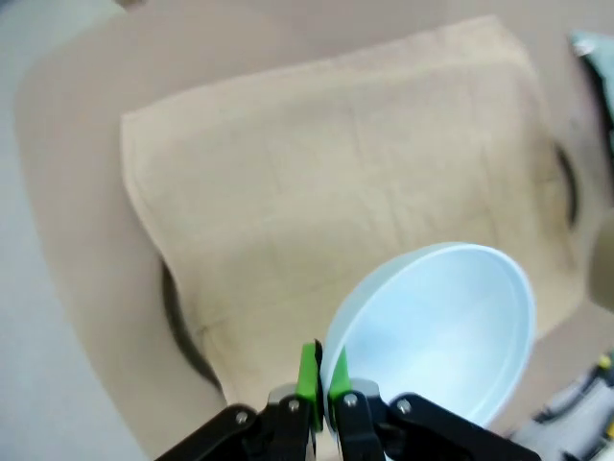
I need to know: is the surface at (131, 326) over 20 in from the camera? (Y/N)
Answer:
N.
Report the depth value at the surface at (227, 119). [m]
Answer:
Close to 0.264 m.
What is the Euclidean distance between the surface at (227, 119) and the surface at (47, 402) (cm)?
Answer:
Around 31.9 cm.
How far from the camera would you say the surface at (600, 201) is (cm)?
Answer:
Around 39.8 cm.
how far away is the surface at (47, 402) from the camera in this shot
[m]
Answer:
0.248 m from the camera.
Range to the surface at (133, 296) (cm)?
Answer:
Depth: 26.3 cm.
